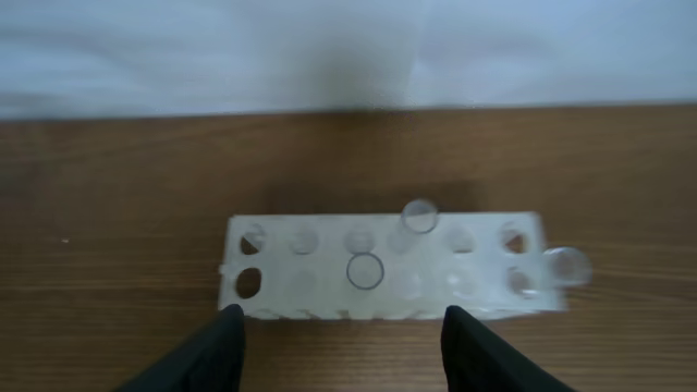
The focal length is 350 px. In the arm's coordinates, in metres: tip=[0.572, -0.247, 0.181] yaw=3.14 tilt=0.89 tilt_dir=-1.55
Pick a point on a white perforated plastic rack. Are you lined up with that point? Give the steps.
White perforated plastic rack: at (380, 289)
Where the gripper would land if lowered vertically: (351, 346)
Offset right in the image ≈ 0.017 m
Offset up in the image ≈ 0.028 m
Image right, in the arm's axes = (cos(yaw), sin(yaw)) = (cos(3.14), sin(3.14)) = (-1.000, 0.002)
Image up, in the arm's axes = (-sin(yaw), cos(yaw)) = (-0.002, -1.000)
Move = offset right * image right + offset up * image up = 0.017 * (-1.000, 0.002) + 0.028 * (-0.002, -1.000) = (-0.017, -0.028) m
Goal = tip + move = (0.572, -0.247) + (-0.017, -0.028) = (0.555, -0.275) m
Length of the move = sqrt((-0.017)^2 + (-0.028)^2) = 0.033 m
Lined up (within 0.02 m)? 0.033 >= 0.02, so no
